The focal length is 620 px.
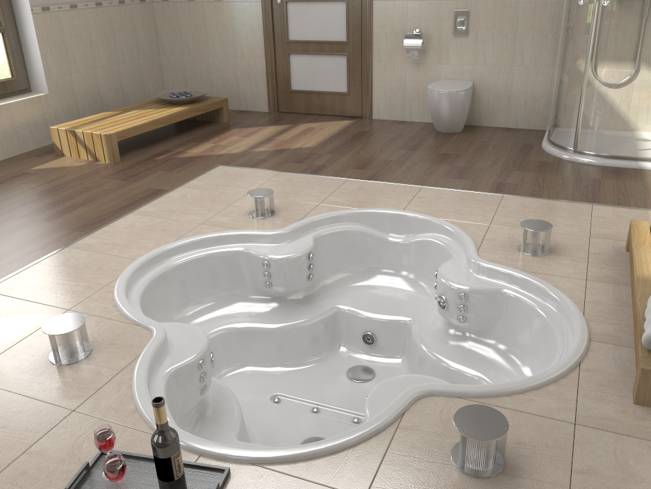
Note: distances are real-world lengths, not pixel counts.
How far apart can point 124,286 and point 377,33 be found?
355 centimetres

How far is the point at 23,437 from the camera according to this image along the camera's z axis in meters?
1.89

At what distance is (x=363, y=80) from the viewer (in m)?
5.54

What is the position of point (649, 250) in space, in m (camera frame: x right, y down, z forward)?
(1.39, 0.03, 2.64)

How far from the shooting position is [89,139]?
4.60 m

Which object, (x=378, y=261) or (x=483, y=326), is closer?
(x=483, y=326)

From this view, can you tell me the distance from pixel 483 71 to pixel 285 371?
3.21 metres

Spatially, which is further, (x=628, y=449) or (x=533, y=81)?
(x=533, y=81)

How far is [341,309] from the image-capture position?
334cm

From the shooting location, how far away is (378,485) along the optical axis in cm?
167

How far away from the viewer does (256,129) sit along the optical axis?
540 centimetres

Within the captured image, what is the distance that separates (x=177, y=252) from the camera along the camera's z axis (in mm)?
3154

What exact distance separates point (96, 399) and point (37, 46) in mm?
3864

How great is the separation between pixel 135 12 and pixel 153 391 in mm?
4754

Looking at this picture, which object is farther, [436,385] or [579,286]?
[579,286]

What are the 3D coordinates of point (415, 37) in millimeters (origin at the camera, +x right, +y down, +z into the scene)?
(742, -1709, 5105)

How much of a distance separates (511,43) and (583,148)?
121 centimetres

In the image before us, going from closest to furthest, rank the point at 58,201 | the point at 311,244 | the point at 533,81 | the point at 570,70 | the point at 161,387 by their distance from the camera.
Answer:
1. the point at 161,387
2. the point at 311,244
3. the point at 58,201
4. the point at 570,70
5. the point at 533,81

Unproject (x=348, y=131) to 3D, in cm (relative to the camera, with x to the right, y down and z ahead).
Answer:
(20, -96, 525)

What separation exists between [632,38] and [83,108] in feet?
14.3

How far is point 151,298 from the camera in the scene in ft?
9.74

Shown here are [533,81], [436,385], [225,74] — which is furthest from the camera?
[225,74]

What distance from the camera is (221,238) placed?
10.7 ft
